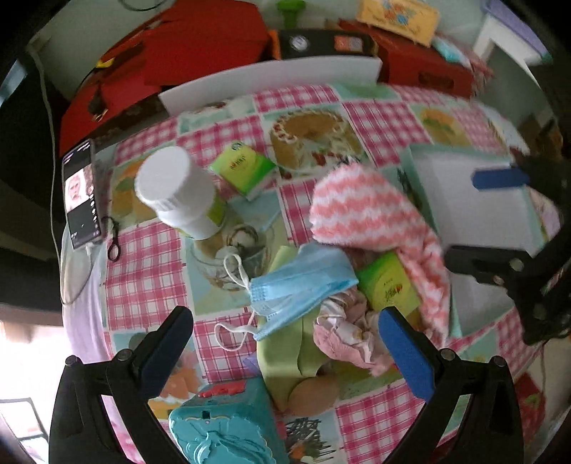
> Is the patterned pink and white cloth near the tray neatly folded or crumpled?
Crumpled
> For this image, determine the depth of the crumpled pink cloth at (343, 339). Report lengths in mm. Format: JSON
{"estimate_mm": 150}
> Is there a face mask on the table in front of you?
Yes, a light blue face mask is lying on the table.
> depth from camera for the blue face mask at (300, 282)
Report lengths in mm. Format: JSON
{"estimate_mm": 152}
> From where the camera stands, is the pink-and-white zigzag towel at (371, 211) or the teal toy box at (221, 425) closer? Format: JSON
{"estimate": "teal toy box"}
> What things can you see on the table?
I can see a phone, a white cylindrical container, a blue face mask, crumpled cloths, small green packets, a white tray and a teal container on a checked tablecloth.
